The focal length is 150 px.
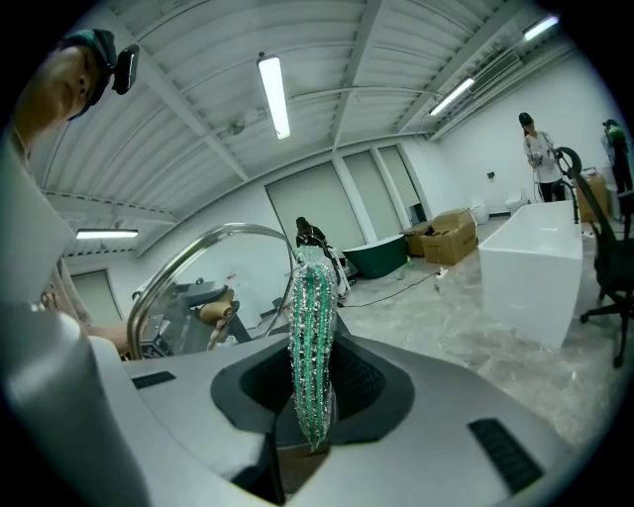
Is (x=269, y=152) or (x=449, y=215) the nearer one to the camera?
(x=449, y=215)

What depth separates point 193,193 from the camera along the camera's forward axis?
241.5cm

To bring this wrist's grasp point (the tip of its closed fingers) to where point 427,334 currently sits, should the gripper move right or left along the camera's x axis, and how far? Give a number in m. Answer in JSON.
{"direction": "right", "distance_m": 0.958}

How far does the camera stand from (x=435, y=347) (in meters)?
0.869

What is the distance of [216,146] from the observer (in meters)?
1.507

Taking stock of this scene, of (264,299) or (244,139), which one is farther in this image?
(264,299)

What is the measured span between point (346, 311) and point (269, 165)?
10.167 feet

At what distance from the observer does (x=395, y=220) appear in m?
3.325

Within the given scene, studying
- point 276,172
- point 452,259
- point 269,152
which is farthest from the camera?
point 276,172

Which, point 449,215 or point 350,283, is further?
point 350,283

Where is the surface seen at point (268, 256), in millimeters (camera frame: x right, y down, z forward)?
(-1010, -34, 3086)

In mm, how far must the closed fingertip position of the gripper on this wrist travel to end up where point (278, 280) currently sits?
3168

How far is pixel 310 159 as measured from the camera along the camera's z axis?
296.6cm

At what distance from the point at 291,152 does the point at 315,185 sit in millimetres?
871

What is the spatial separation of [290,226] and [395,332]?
273.1 centimetres

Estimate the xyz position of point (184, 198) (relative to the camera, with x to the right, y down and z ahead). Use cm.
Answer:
(-273.5, -125.0, 237.8)

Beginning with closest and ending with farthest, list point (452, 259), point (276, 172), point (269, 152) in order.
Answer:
point (452, 259) < point (269, 152) < point (276, 172)

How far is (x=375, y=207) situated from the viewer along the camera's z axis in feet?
10.718

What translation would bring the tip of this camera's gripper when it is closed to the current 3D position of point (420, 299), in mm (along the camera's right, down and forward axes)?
(1220, 425, 1399)

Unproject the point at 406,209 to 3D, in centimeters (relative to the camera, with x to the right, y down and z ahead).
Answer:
(240.3, -131.4, 352.6)

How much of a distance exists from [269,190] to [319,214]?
4.044 feet

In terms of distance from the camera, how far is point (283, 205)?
3.131m

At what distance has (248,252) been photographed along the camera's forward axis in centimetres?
303.4

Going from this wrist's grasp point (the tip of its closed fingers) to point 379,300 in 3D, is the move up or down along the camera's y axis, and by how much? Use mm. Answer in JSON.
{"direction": "down", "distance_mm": 527}

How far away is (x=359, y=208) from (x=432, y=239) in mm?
1641

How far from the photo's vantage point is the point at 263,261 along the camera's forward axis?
10.101 feet

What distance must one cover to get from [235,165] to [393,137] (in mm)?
3843
